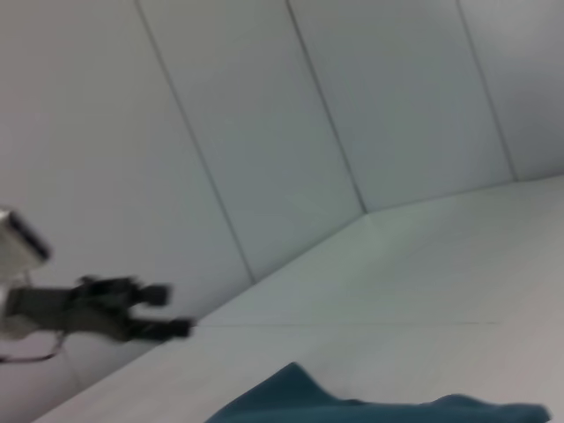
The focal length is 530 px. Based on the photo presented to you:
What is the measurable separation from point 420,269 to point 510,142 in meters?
0.440

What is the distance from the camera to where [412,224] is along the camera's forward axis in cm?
109.3

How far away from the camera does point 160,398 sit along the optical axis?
27.43 inches

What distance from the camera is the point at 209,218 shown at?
43.88 inches

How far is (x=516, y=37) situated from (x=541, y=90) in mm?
110

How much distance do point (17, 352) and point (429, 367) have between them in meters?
0.672

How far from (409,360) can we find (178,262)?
62.1cm

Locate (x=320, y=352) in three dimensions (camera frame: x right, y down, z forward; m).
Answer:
(0.040, 0.167, 0.643)

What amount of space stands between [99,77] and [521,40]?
0.795 meters

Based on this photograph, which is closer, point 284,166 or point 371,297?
point 371,297

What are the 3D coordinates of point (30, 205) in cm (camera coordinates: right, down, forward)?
(-43.2, -1.4, 90.9)

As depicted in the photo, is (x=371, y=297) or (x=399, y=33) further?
(x=399, y=33)

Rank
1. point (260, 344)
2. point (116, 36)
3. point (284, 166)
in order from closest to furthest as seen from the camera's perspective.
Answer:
1. point (260, 344)
2. point (116, 36)
3. point (284, 166)

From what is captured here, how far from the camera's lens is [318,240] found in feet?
4.218

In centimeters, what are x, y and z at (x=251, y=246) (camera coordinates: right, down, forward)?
(-7.7, 7.1, 117.0)

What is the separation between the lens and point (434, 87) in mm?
1147

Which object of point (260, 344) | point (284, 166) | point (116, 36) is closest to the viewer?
point (260, 344)

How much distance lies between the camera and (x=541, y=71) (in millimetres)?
1005

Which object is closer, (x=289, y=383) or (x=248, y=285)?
(x=289, y=383)

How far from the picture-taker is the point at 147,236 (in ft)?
3.371

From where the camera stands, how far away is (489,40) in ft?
3.442

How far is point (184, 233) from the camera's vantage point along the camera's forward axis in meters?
1.076

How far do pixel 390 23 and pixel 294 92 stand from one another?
0.901 feet
